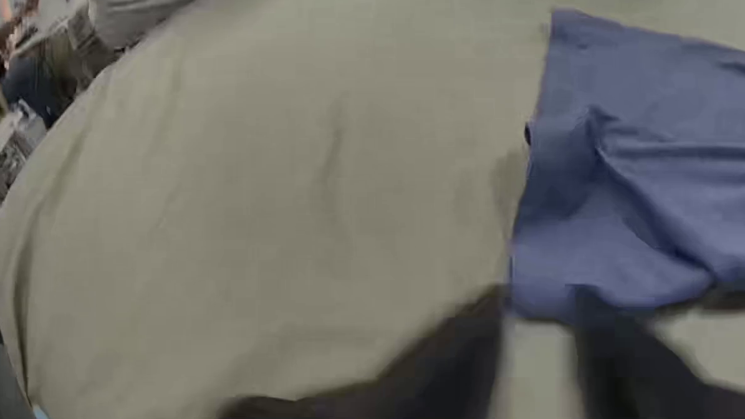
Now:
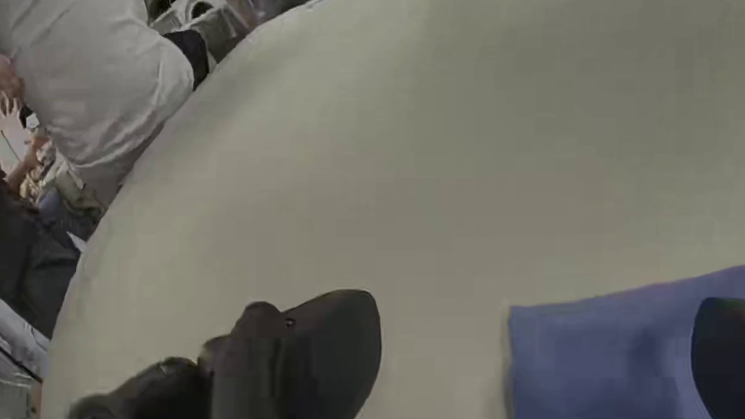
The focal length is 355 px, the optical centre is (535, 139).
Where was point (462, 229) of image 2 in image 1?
[500, 35]
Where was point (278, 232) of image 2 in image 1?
[373, 31]
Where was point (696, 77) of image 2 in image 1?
[628, 12]
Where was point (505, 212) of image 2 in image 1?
[523, 33]
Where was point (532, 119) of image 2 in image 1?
[537, 9]
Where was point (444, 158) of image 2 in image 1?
[488, 14]
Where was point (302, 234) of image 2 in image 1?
[394, 31]
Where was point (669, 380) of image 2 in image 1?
[595, 81]
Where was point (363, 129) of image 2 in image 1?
out of view
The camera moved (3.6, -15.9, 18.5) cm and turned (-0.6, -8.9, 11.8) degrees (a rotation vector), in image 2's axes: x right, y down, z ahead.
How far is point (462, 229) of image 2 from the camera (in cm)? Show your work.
In image 1: (500, 35)
Lens distortion: small
Without the rotation = (500, 35) rotated by (0.6, 8.9, -11.8) degrees = (534, 35)
Shift in y = 35 − 229 = -194 px
Pixels from centre = 35 − 139 = -104 px
Depth = (focal length × move down − pixels from centre × move ahead) ÷ shift = (355 × (-15.9) − (-104) × 18.5) ÷ (-194) = (-5644.5 − (-1924)) ÷ (-194) = -3720.5 ÷ (-194) = 19.2 cm
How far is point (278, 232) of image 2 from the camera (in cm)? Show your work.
In image 1: (373, 31)
Lens distortion: too large to triangulate
Depth ≈ 20.5 cm
